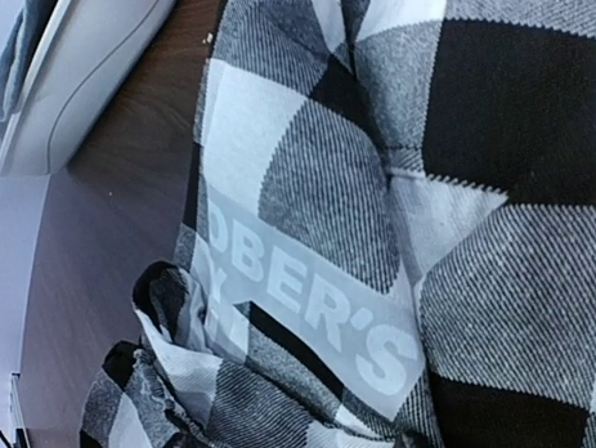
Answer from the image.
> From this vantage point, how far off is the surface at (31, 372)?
47.8 centimetres
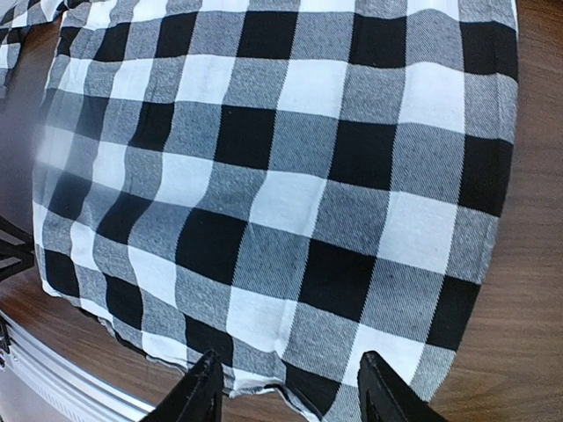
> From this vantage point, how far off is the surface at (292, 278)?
17.5 centimetres
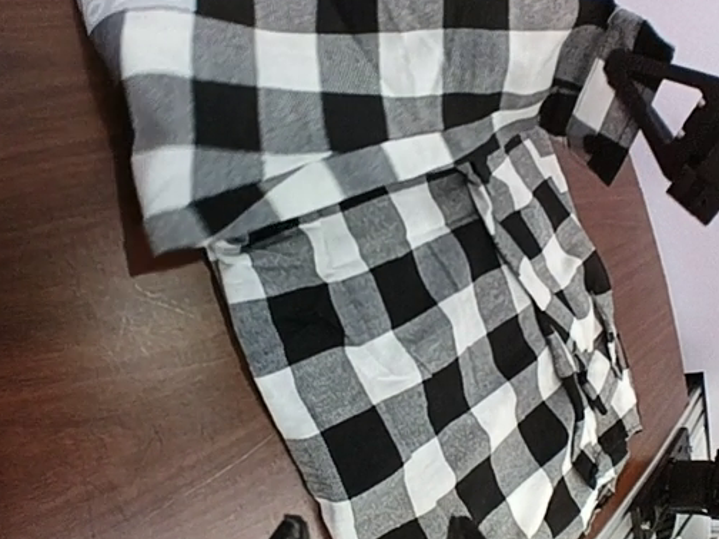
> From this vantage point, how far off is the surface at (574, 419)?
35.2 centimetres
